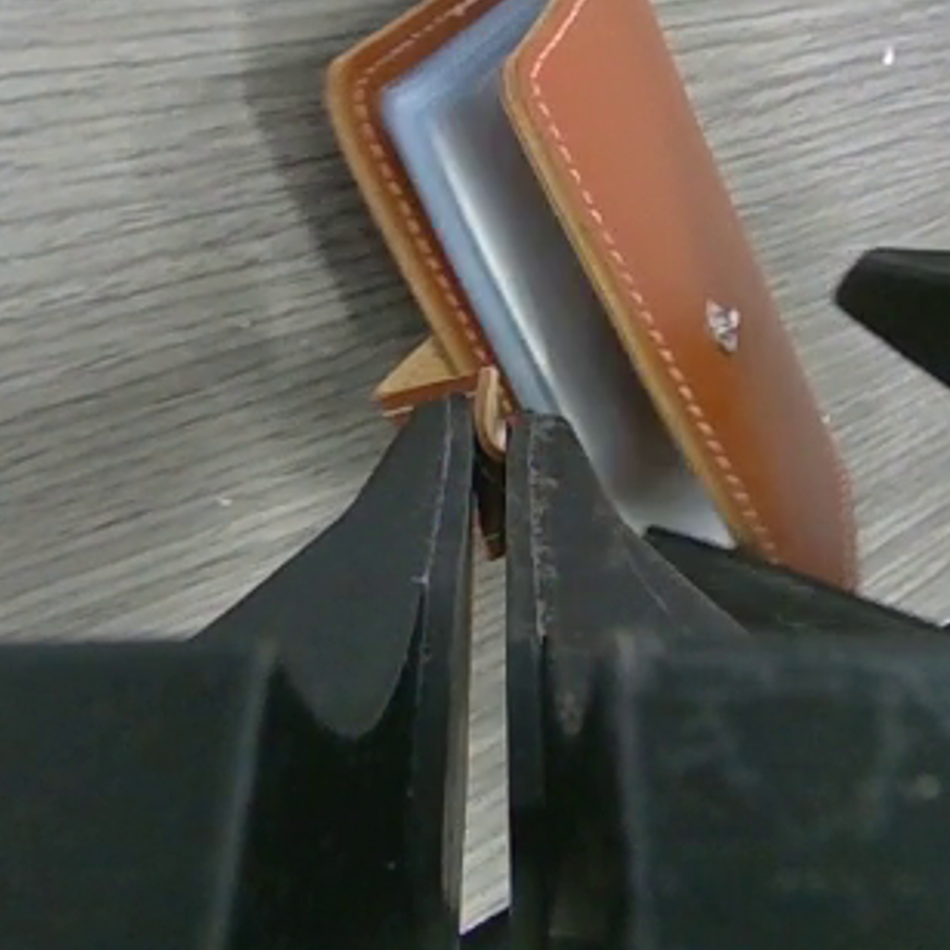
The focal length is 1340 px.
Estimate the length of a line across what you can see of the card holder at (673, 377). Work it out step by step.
Real size ≈ 6.5 cm
Opposite edges: (376, 388), (743, 235)
Size in pixels = √((743 - 376)² + (388 - 235)²) = 398 px
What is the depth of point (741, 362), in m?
0.204
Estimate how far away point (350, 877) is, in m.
0.054
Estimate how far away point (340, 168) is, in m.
0.198
